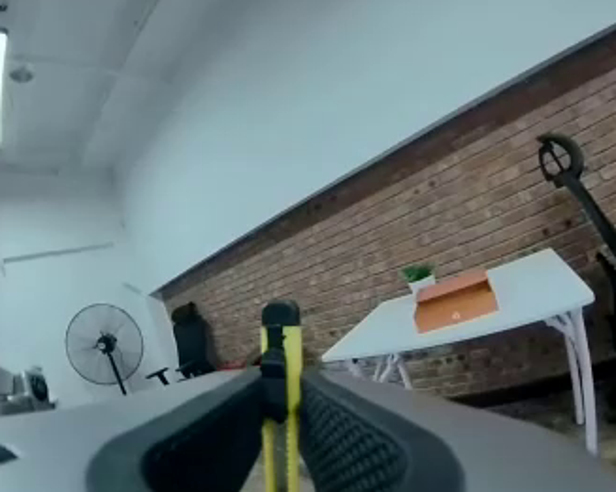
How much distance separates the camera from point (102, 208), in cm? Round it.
approx. 294 cm
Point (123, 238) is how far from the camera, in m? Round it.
approx. 3.03 m
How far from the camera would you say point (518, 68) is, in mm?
approx. 929 mm
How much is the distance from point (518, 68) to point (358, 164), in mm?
approx. 853 mm
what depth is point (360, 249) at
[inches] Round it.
approx. 64 in
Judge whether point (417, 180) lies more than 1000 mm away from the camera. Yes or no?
yes
